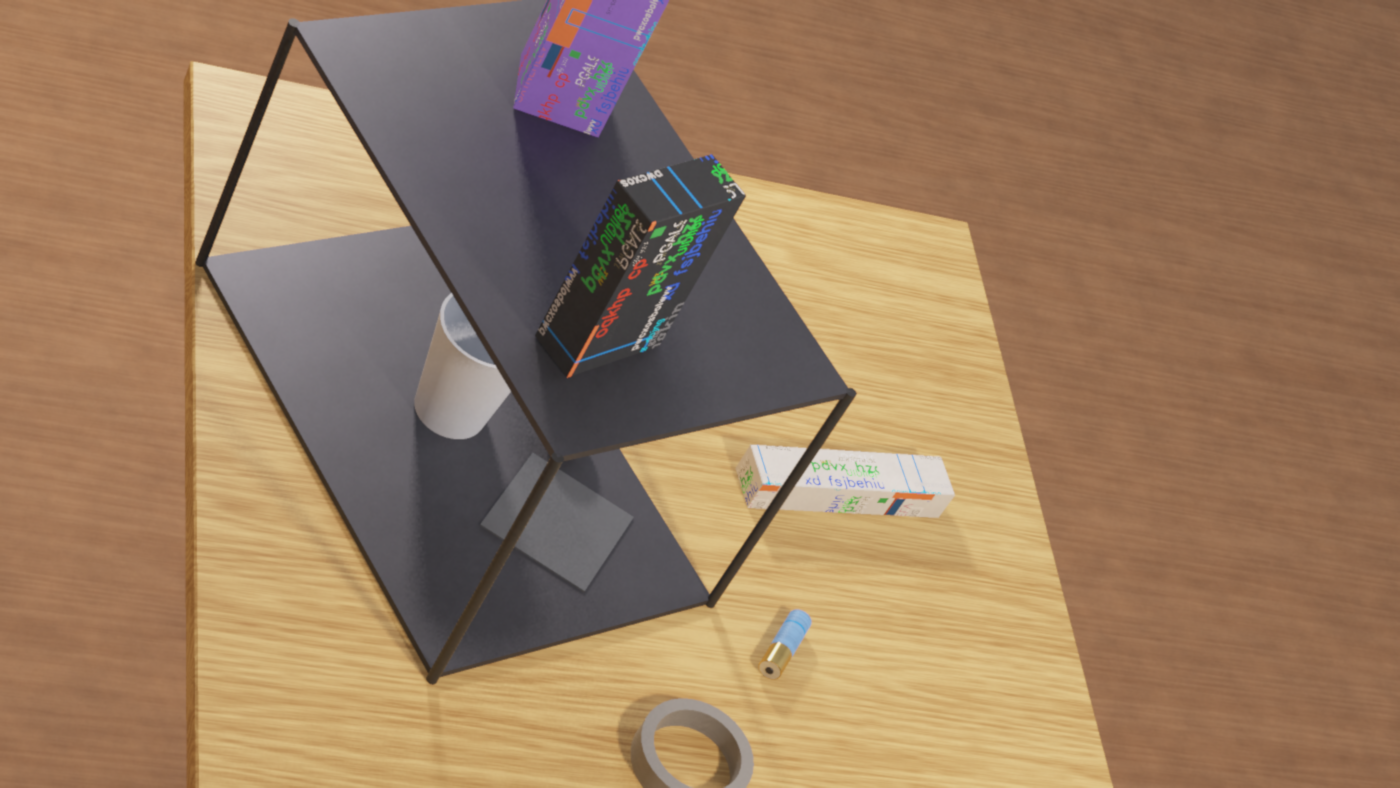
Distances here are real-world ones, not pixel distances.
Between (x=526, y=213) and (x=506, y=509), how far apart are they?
0.968 feet

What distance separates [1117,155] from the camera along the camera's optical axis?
14.346 feet

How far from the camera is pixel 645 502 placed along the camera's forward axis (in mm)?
2353

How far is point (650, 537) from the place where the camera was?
232.9 centimetres

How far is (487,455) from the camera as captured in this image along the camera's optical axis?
2.316m

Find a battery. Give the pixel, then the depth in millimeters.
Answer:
(784, 644), 2291 millimeters

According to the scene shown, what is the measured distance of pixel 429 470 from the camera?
2279 millimetres

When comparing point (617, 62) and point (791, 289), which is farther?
point (791, 289)

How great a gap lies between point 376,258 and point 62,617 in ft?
2.675

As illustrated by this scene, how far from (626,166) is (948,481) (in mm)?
483

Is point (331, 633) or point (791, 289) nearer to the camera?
point (331, 633)

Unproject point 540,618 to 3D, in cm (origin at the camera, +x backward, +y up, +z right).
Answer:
(-222.3, -18.3, -13.0)

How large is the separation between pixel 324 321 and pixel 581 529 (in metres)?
0.287

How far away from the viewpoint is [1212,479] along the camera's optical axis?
394.3cm

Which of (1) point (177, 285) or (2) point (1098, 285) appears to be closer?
(1) point (177, 285)

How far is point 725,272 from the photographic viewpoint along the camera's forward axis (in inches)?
84.82

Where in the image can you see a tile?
(560, 524)

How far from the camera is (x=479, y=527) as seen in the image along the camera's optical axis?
226.0 centimetres

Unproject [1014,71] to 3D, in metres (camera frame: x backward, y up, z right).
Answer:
(-4.411, 0.522, 0.509)
